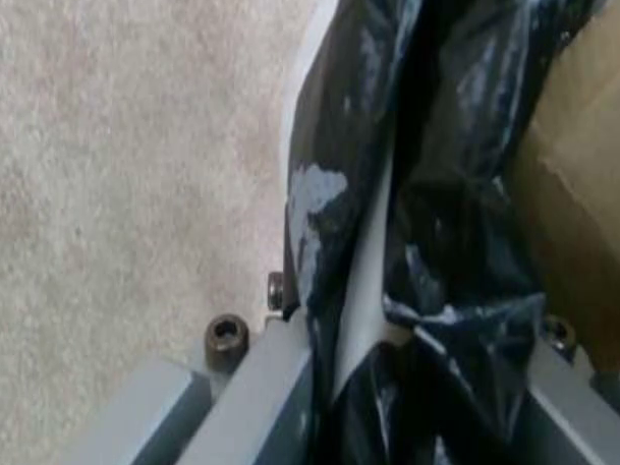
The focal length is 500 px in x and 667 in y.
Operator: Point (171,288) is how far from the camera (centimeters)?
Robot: 40.5 cm.
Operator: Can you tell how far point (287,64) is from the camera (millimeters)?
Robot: 494 mm.
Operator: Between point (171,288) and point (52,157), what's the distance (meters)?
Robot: 0.118 m.
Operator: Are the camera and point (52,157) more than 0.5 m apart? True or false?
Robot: False.
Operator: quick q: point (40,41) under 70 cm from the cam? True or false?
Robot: True.
